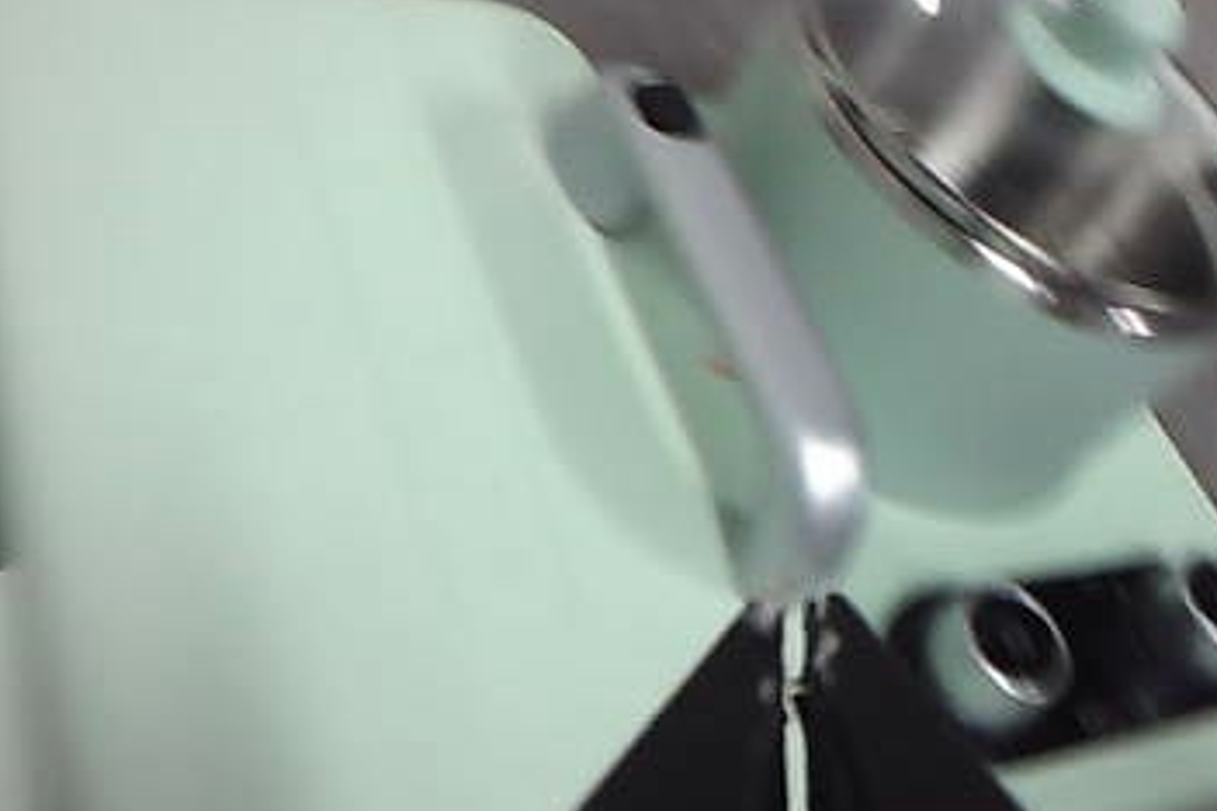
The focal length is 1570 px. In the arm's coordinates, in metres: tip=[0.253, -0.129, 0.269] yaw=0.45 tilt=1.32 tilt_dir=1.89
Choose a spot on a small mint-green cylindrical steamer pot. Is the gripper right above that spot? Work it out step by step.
Small mint-green cylindrical steamer pot: at (951, 254)
Spot straight below the gripper: below the picture
Error right in the picture ≈ 0.086 m
Error up in the picture ≈ 0.219 m
Picture right, in the arm's axes = (cos(yaw), sin(yaw)) = (cos(0.45), sin(0.45)) = (0.900, 0.435)
Picture up, in the arm's axes = (-sin(yaw), cos(yaw)) = (-0.435, 0.900)
Move = error right × picture right + error up × picture up = 0.086 × (0.900, 0.435) + 0.219 × (-0.435, 0.900) = (-0.018, 0.235) m
New position = tip + move = (0.253, -0.129) + (-0.018, 0.235) = (0.235, 0.106) m
Distance to move = √((-0.018)² + 0.235²) = 0.236 m
Lined up (within 0.02 m)? 0.236 ≥ 0.02, so no
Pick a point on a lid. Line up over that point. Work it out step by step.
Lid: at (1014, 95)
Spot straight below the gripper: below the picture
Error right in the picture ≈ 0.100 m
Error up in the picture ≈ 0.275 m
Picture right, in the arm's axes = (cos(yaw), sin(yaw)) = (cos(0.45), sin(0.45)) = (0.900, 0.435)
Picture up, in the arm's axes = (-sin(yaw), cos(yaw)) = (-0.435, 0.900)
Move = error right × picture right + error up × picture up = 0.100 × (0.900, 0.435) + 0.275 × (-0.435, 0.900) = (-0.030, 0.291) m
New position = tip + move = (0.253, -0.129) + (-0.030, 0.291) = (0.223, 0.162) m
Distance to move = √((-0.030)² + 0.291²) = 0.293 m
Lined up to begin with (within 0.02 m)? 0.293 ≥ 0.02, so no
